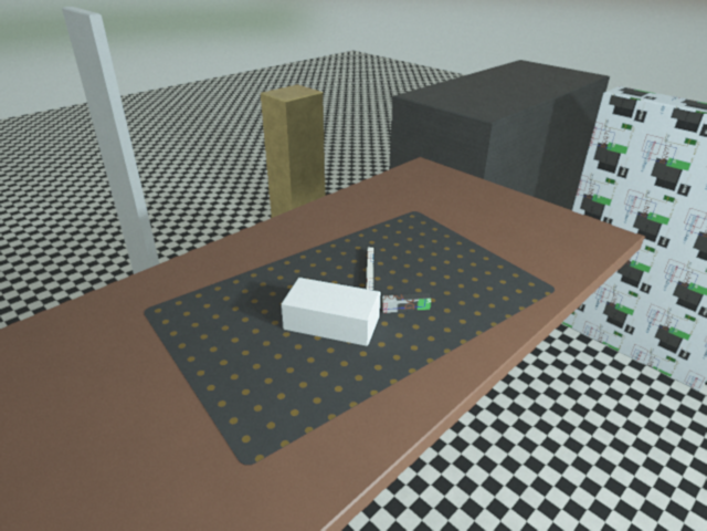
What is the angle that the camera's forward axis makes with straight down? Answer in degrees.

About 57 degrees.

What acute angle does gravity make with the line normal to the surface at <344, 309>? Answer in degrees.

About 1 degree.

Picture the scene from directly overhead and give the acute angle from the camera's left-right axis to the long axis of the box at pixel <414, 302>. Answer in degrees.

About 7 degrees.

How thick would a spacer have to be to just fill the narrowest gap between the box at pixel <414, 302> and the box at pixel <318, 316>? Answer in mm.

About 11 mm.

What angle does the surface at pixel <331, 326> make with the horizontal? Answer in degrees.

About 90 degrees.

